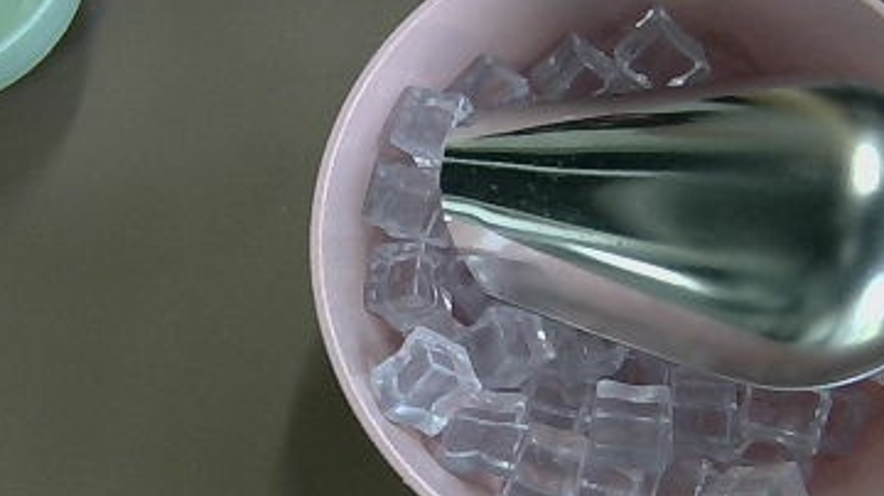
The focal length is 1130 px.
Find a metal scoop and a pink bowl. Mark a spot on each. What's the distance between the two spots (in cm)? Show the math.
Metal scoop: pixel (779, 234), depth ≈ 30.0 cm
Pink bowl: pixel (757, 1), depth ≈ 35.6 cm
Gap across the image ≈ 7.9 cm
Depth gap = 35.6 − 30.0 = 5.6 cm
Straight-line distance = √(gap across the image² + depth gap²) = √(7.9² + 5.6²) = 9.7 cm
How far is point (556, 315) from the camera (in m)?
0.340
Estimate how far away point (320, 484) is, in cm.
39.8
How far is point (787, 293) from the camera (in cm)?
30.4
